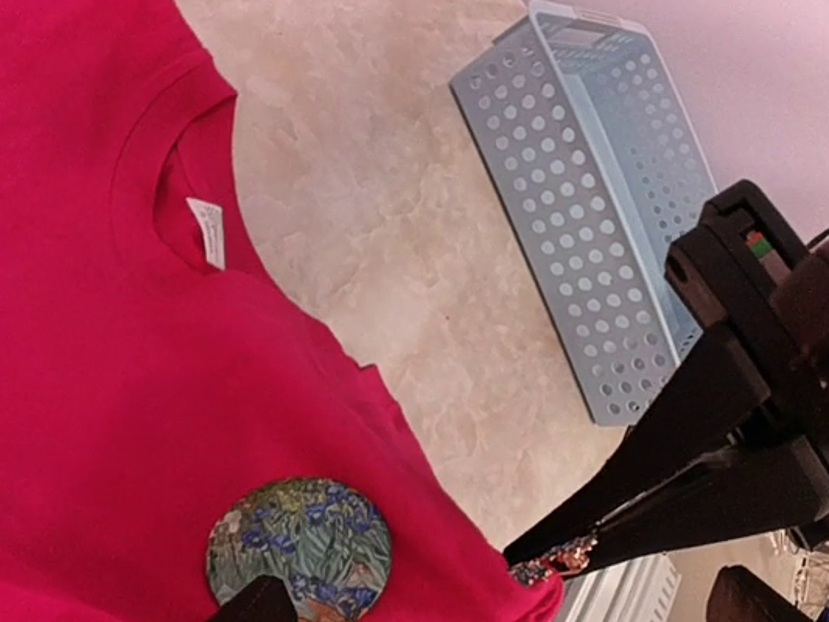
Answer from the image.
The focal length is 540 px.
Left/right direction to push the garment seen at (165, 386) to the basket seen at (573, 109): right.
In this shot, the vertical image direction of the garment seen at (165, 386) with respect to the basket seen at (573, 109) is down.
